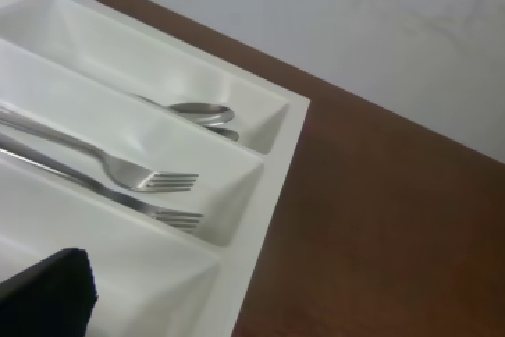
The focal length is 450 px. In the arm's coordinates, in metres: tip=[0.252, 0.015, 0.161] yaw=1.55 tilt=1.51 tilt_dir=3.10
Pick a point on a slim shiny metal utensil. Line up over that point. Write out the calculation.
Slim shiny metal utensil: at (210, 114)
Spot straight below the gripper: below the picture
Offset right in the picture ~ -0.030 m
Offset up in the picture ~ 0.294 m
Picture right, in the arm's axes = (cos(yaw), sin(yaw)) = (cos(1.55), sin(1.55)) = (0.021, 1.000)
Picture up, in the arm's axes = (-sin(yaw), cos(yaw)) = (-1.000, 0.021)
Move = offset right * picture right + offset up * picture up = -0.030 * (0.021, 1.000) + 0.294 * (-1.000, 0.021) = (-0.295, -0.024) m
Target = tip + move = (0.252, 0.015) + (-0.295, -0.024) = (-0.043, -0.009) m
Length of the move = sqrt((-0.295)**2 + (-0.024)**2) = 0.296 m
Lined up before the move (within 0.02 m)? 0.296 >= 0.02, so no
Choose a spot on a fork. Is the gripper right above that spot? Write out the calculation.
Fork: at (135, 177)
Spot straight below the gripper: below the picture
Offset right in the picture ~ -0.064 m
Offset up in the picture ~ 0.195 m
Picture right, in the arm's axes = (cos(yaw), sin(yaw)) = (cos(1.55), sin(1.55)) = (0.021, 1.000)
Picture up, in the arm's axes = (-sin(yaw), cos(yaw)) = (-1.000, 0.021)
Move = offset right * picture right + offset up * picture up = -0.064 * (0.021, 1.000) + 0.195 * (-1.000, 0.021) = (-0.196, -0.060) m
Target = tip + move = (0.252, 0.015) + (-0.196, -0.060) = (0.056, -0.045) m
Length of the move = sqrt((-0.196)**2 + (-0.060)**2) = 0.205 m
Lined up (within 0.02 m)? 0.205 >= 0.02, so no
